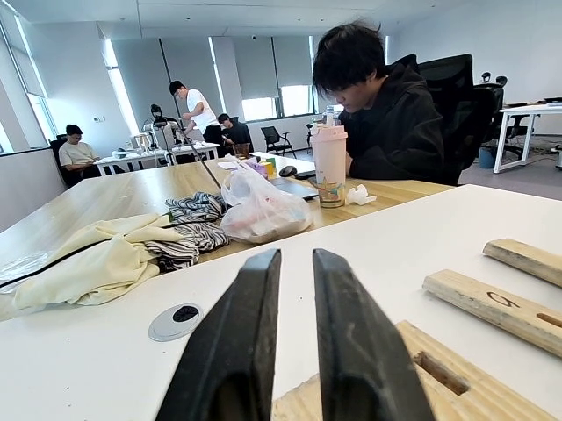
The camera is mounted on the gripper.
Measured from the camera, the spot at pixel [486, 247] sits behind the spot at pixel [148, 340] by 6.1 cm.
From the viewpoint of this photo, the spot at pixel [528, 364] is 19.4 cm away.
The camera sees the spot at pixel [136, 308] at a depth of 31.3 cm.
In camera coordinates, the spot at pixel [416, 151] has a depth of 78.1 cm.
